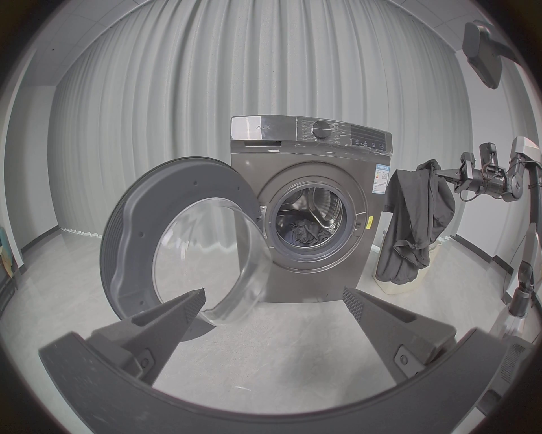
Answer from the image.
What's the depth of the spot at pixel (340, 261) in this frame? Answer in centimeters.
Close to 59.1 cm.
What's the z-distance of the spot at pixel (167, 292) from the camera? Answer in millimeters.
Estimated at 213 mm.
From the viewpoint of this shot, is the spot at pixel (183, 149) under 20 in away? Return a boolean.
False
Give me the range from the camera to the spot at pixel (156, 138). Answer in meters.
Roughly 0.830 m.
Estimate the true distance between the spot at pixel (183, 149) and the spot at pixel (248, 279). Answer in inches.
They're about 39.4 in apart.
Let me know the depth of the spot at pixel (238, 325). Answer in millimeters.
Its depth is about 571 mm.
